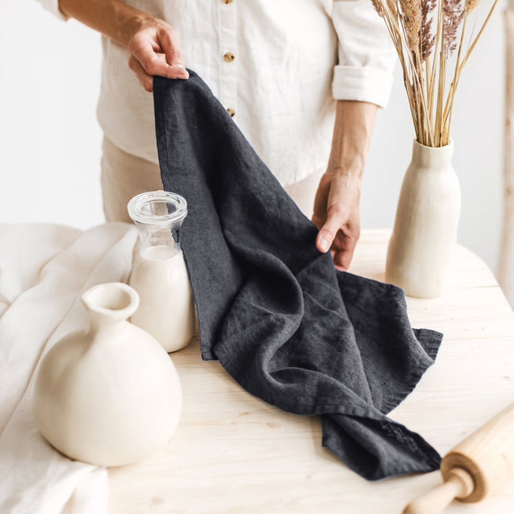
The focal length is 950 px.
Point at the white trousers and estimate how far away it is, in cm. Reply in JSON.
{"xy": [149, 178], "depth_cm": 146.7}
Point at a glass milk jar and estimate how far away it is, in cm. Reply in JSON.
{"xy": [162, 269], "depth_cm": 106.2}
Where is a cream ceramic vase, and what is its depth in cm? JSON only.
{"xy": [108, 386], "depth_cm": 91.5}
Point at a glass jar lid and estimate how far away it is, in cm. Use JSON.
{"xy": [158, 208], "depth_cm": 109.9}
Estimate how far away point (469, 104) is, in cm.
204.6
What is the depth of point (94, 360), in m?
0.917
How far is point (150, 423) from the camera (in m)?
0.940
